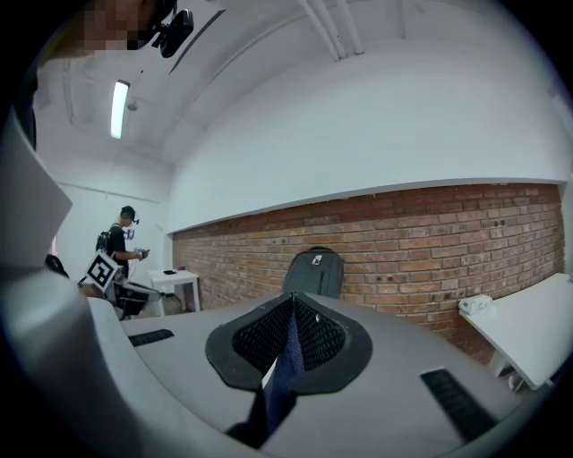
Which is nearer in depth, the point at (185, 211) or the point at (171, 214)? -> point at (185, 211)
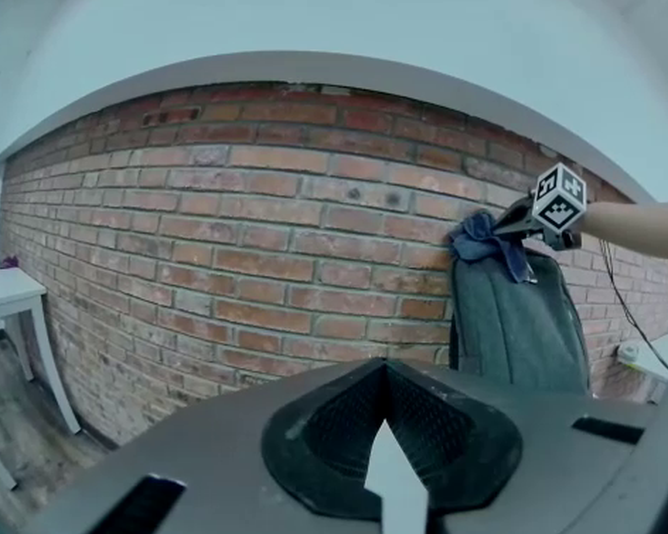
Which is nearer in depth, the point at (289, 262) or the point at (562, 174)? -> point at (562, 174)
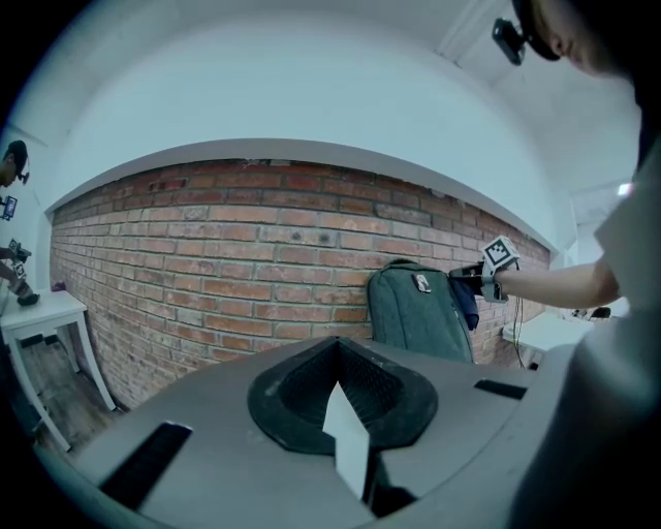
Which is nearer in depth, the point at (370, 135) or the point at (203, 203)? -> point at (370, 135)
